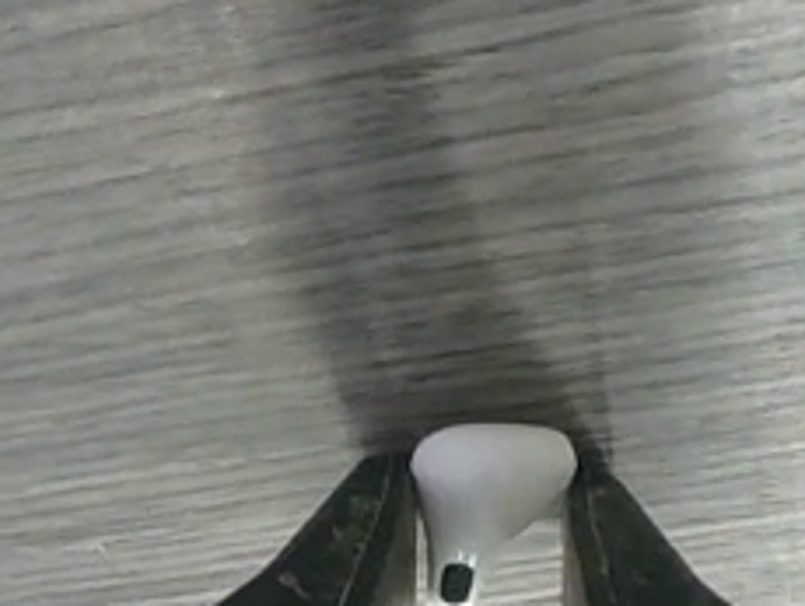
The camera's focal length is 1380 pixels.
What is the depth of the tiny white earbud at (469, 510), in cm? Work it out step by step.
Actual size: about 1.3 cm
Edge pixels: (414, 469), (509, 541)
Size in pixels = sqrt((509 - 414)^2 + (541 - 469)^2) = 119 px
Distance = focal length * actual size / size in pixels = 1380 * 1.3 / 119 = 15.1 cm
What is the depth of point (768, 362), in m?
0.137
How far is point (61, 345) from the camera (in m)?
0.136
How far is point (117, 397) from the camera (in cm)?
14.0
